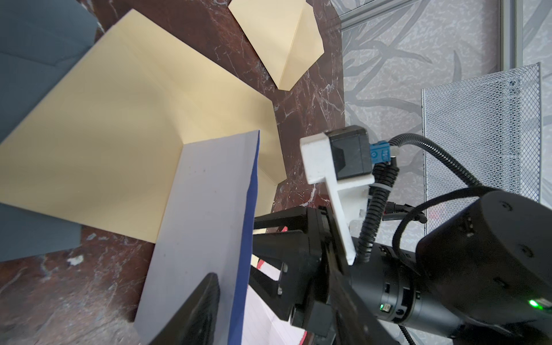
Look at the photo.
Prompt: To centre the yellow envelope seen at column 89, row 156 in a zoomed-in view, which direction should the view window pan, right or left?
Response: Left.

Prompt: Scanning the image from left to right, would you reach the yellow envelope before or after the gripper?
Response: Before.

